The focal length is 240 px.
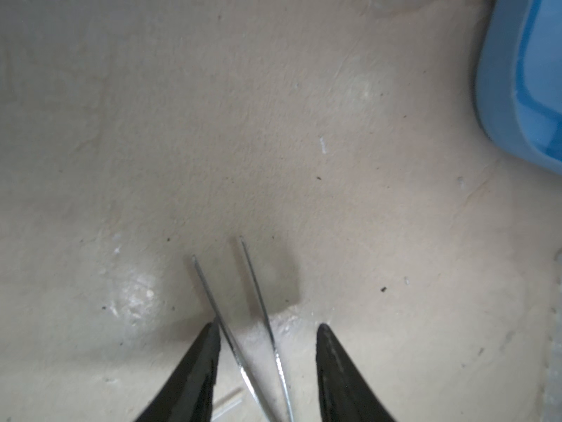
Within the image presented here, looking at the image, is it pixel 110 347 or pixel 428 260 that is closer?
pixel 110 347

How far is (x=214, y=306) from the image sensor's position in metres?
0.100

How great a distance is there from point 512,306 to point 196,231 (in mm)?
187

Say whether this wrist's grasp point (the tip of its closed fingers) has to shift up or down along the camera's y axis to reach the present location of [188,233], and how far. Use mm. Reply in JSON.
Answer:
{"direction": "up", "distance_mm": 40}

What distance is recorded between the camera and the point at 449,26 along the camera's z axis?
0.346 feet

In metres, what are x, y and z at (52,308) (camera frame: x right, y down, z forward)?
(-0.084, 0.034, 0.083)

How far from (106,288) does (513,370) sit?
236mm

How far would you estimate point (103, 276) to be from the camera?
0.282 ft

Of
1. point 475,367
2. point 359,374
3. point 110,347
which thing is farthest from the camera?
point 475,367

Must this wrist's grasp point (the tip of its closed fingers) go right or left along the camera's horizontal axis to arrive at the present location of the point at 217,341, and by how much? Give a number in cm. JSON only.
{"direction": "left", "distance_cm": 1.9}

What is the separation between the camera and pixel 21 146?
7.2 cm

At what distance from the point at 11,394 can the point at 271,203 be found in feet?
0.392

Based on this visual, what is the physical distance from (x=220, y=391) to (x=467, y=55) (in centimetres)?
18.2

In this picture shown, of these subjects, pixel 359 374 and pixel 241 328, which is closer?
pixel 359 374

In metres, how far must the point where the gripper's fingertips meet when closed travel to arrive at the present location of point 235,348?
0.020

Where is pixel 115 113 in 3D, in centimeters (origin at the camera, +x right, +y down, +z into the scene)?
(-5.7, -3.2, 7.7)

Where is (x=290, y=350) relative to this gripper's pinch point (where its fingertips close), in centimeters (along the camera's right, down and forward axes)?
(1.0, 1.4, 1.9)

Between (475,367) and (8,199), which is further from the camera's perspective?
(475,367)

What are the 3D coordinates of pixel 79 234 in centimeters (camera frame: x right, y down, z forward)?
(-7.3, 0.8, 8.1)

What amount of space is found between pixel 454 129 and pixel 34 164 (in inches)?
6.75

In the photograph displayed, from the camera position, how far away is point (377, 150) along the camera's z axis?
0.107 metres

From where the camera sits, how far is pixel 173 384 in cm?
6.4

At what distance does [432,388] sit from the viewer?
0.479 feet

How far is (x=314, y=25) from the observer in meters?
0.090

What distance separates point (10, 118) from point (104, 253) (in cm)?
5.0

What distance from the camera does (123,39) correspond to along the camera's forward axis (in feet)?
0.243

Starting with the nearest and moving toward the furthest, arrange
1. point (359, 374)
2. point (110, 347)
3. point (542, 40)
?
1. point (359, 374)
2. point (110, 347)
3. point (542, 40)
